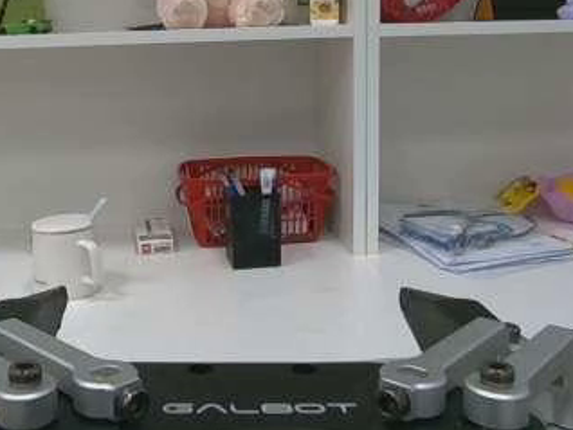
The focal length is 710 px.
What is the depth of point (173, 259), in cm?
106.3
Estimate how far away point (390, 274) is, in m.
0.973
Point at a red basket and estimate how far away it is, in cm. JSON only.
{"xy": [307, 180], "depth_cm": 110.2}
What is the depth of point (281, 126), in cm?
126.6
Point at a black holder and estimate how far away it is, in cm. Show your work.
Location: (251, 215)
Edges: (253, 191), (253, 267)
Size in pixels = 267 − 191 = 76 px
Actual size ≈ 11.0 cm
Depth = focal length × actual size / size in pixels = 710 × 11.0 / 76 = 102.8 cm
